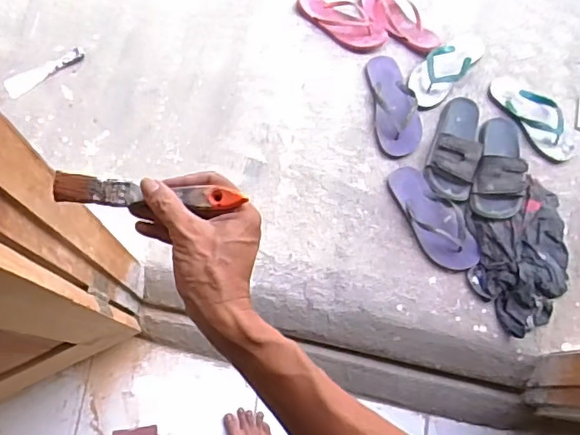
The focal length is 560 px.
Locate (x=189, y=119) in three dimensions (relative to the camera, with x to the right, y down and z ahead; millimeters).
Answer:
(-239, -230, 1328)

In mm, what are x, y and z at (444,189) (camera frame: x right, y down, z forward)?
(332, -60, 1278)

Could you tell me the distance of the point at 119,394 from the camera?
4.069 feet

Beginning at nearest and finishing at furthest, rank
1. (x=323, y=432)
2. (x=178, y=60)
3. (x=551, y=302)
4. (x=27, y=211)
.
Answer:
1. (x=323, y=432)
2. (x=27, y=211)
3. (x=551, y=302)
4. (x=178, y=60)

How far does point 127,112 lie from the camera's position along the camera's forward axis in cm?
132.3

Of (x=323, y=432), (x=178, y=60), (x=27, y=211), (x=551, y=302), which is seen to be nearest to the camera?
(x=323, y=432)

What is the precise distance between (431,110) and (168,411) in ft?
3.04

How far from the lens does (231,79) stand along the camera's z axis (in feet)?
4.46

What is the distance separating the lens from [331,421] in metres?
0.40

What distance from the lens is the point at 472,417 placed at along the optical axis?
1.27m

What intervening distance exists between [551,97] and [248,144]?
71.1cm

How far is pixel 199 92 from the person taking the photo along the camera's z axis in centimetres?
135.3

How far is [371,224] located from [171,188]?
857 millimetres

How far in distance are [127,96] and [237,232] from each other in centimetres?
100.8

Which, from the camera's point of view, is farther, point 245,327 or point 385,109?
point 385,109

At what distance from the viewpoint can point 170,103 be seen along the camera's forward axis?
4.399 feet

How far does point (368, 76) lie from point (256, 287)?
0.57 metres

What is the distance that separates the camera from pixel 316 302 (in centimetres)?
121.3

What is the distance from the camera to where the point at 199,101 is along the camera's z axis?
1345mm

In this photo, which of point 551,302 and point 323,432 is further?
point 551,302

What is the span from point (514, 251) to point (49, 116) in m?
1.08

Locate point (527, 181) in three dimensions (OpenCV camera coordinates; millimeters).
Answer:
(511, -75, 1291)
